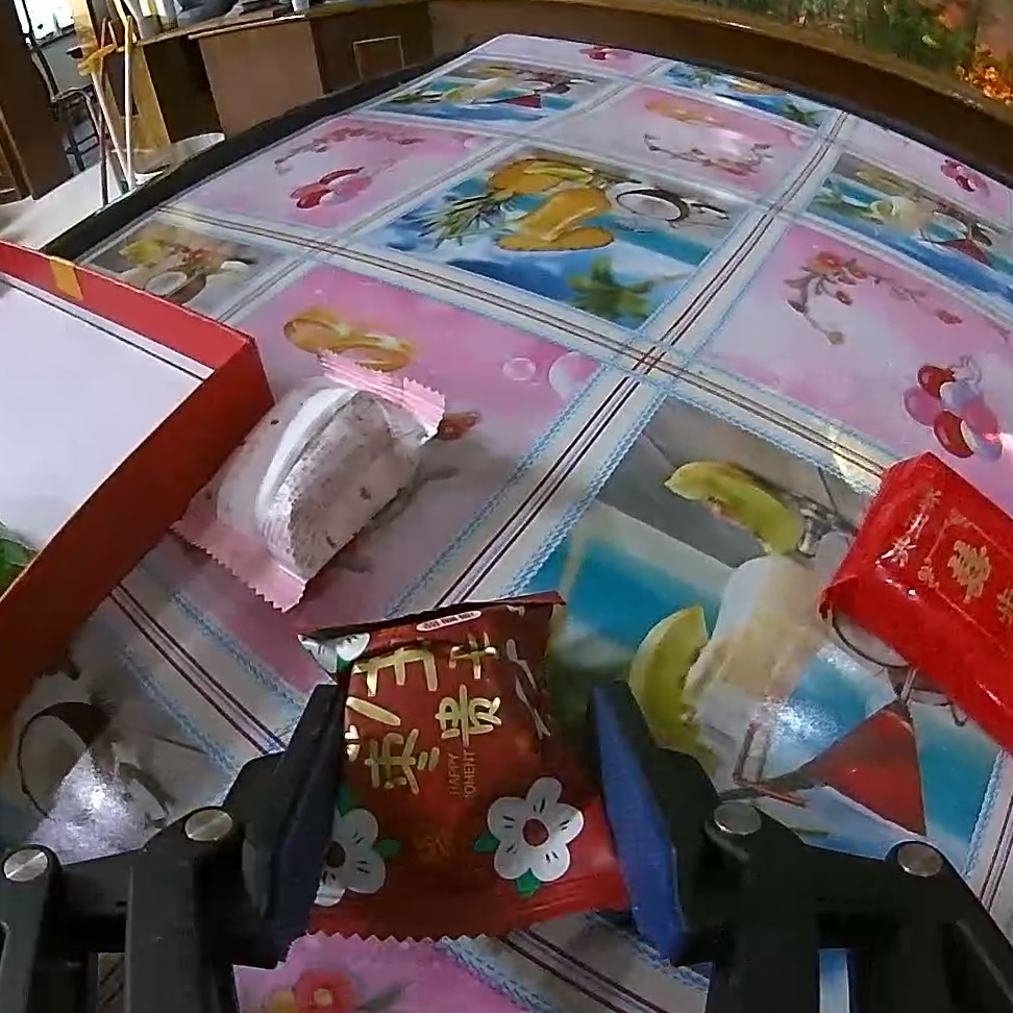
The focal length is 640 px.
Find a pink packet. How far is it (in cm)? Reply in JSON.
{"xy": [343, 443], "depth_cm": 14.4}
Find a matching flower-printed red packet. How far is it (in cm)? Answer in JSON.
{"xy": [470, 823], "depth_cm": 9.6}
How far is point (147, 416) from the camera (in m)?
0.17
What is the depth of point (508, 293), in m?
0.21
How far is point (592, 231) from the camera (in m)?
0.23
